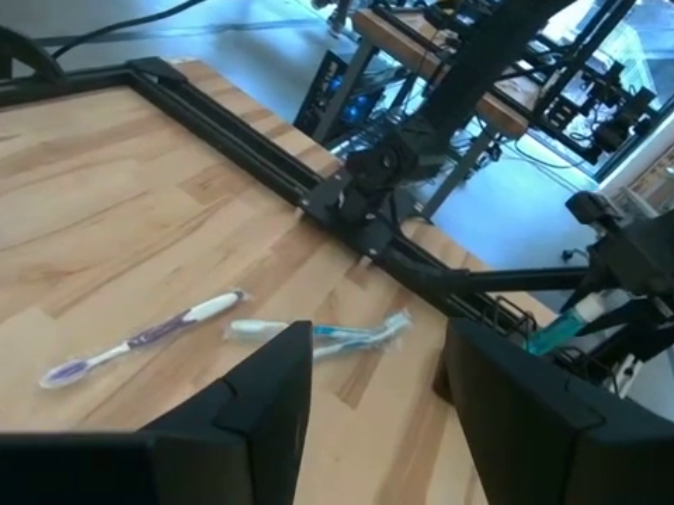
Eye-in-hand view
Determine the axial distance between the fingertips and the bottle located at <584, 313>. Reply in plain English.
The approach-axis offset between the TCP and the bottle located at <584, 313> is 28.7 cm.
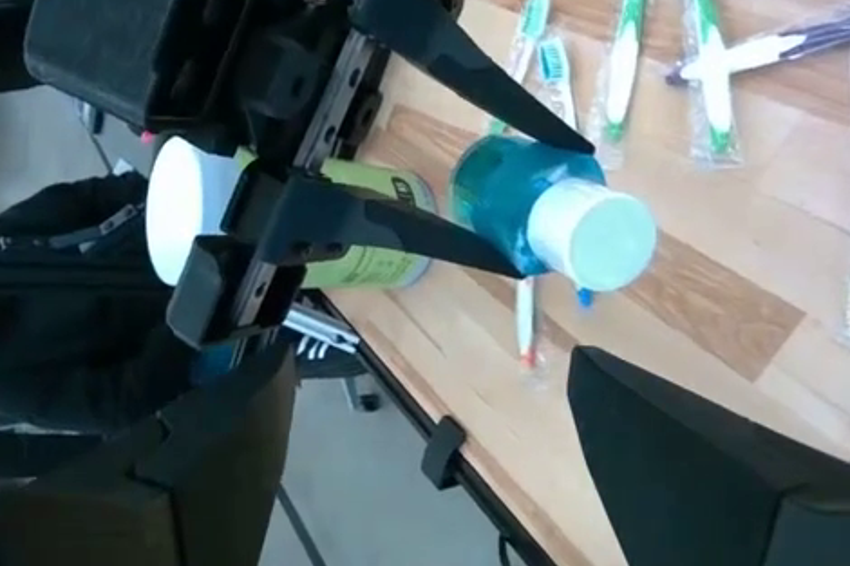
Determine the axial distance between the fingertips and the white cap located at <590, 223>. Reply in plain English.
The approach-axis offset between the TCP and the white cap located at <590, 223> is 2.7 cm.
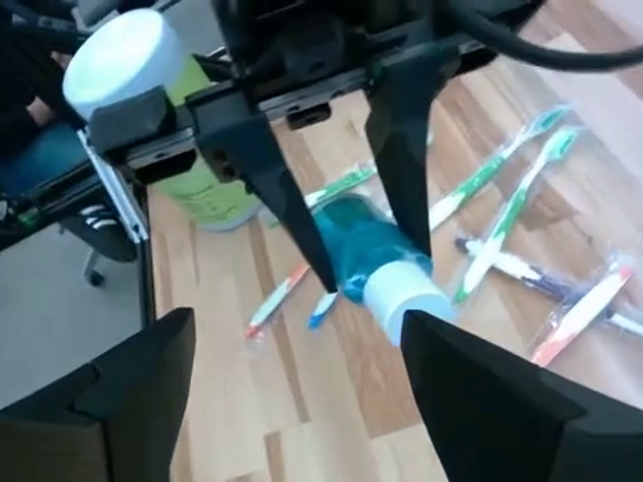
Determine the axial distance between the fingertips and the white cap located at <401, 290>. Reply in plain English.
The approach-axis offset between the TCP and the white cap located at <401, 290> is 3.2 cm.
